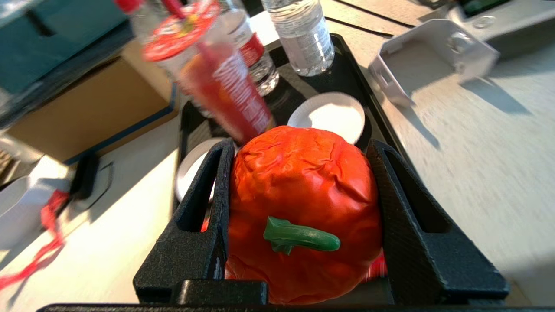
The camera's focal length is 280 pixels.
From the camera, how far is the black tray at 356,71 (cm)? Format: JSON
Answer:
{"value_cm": 39.2}
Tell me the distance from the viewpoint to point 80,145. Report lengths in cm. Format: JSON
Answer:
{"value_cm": 54.7}
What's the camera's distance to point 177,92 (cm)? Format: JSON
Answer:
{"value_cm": 58.6}
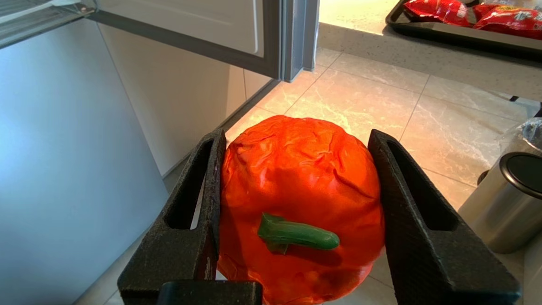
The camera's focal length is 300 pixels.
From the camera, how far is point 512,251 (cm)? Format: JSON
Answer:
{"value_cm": 112.4}
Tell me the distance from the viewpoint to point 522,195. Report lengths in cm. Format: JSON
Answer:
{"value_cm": 94.3}
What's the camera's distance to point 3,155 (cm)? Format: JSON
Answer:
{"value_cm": 65.3}
